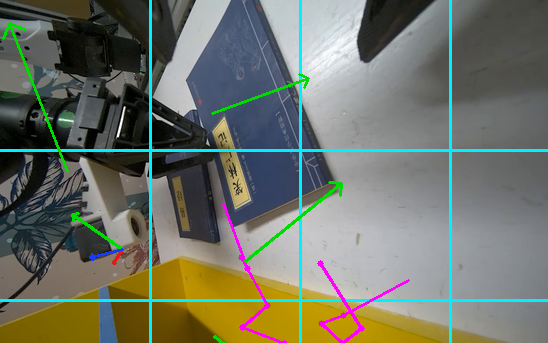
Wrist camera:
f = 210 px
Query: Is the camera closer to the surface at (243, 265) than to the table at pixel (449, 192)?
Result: No.
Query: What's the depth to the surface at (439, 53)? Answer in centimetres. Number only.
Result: 10.1
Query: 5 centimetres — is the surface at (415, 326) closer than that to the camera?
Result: No.
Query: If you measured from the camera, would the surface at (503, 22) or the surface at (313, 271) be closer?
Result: surface at (503, 22)
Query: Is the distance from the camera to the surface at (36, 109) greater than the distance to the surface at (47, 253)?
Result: No.
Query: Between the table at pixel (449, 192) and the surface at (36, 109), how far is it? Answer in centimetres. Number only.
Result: 32.0
